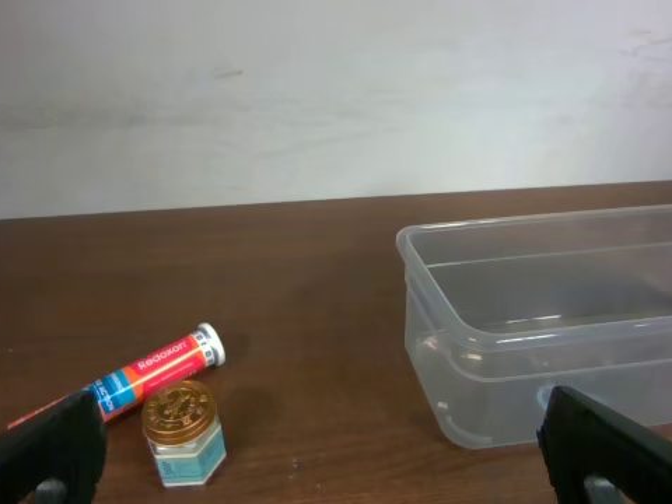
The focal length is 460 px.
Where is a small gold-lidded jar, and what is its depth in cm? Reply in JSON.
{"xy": [181, 424], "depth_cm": 24.3}
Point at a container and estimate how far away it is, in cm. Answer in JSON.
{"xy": [548, 294], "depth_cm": 37.5}
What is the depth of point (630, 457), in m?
0.068
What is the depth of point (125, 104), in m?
0.541
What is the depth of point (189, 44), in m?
0.518
